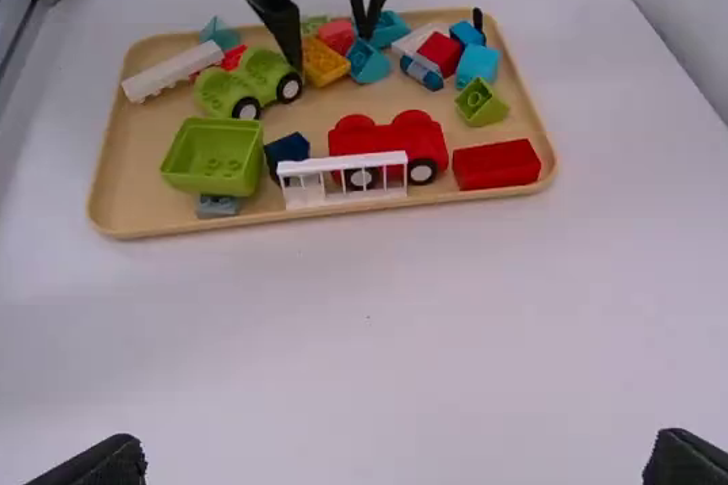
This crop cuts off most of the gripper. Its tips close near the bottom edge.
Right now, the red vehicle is 36 centimetres from the gripper tips.
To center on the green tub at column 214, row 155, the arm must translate left.
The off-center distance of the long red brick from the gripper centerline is 8 centimetres right.
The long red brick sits 42 centimetres from the camera.
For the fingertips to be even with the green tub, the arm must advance 35 centimetres.
